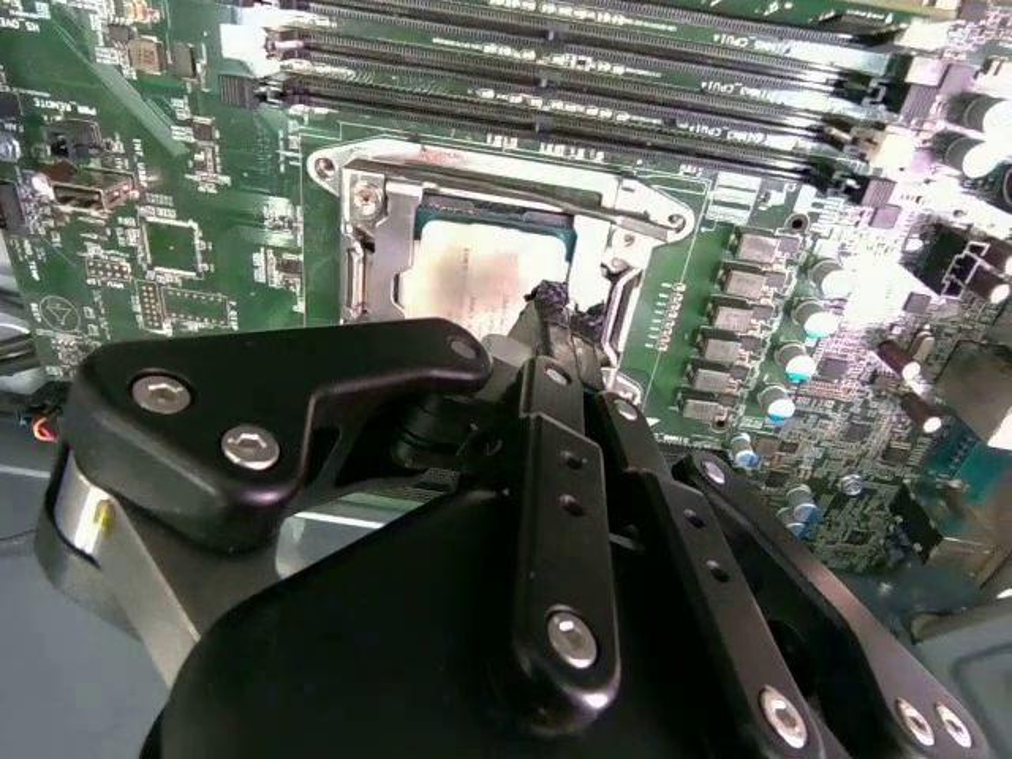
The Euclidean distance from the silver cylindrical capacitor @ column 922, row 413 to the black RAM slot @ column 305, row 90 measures 19 cm.
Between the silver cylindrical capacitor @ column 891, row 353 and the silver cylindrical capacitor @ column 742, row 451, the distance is 5 cm.
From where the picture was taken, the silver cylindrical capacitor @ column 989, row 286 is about 16 cm away.
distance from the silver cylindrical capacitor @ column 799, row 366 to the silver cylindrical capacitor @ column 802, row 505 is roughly 5 cm
